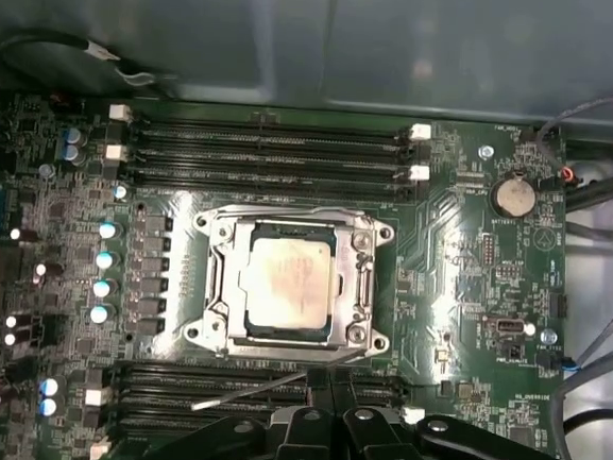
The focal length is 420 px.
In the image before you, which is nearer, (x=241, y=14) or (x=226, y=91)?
(x=241, y=14)

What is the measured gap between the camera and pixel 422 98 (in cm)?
20.5

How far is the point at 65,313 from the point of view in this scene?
0.686 feet

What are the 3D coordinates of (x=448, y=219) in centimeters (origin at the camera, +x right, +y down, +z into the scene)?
(7.4, -0.6, 22.0)

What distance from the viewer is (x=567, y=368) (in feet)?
0.642

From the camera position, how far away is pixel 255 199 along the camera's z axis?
21.6 centimetres

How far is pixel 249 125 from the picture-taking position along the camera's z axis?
0.216 metres

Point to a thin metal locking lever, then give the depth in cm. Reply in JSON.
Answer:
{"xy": [247, 394], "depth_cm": 20.7}

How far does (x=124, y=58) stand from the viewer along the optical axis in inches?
7.32

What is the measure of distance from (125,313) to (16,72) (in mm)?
120

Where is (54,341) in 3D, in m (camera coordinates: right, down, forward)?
(-0.125, 0.056, 0.207)

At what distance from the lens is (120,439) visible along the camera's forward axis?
19.8 centimetres

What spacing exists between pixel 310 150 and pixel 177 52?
7.7 centimetres

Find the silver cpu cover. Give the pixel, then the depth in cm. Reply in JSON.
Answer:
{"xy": [360, 244], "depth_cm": 21.1}

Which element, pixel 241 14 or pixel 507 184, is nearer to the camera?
pixel 241 14

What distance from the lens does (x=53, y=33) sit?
0.161 m

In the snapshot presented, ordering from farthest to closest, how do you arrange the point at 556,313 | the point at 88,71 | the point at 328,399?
1. the point at 556,313
2. the point at 88,71
3. the point at 328,399

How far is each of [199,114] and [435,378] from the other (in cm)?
18.2

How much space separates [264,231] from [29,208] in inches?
4.77

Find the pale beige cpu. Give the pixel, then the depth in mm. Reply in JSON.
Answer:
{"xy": [289, 283], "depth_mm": 206}
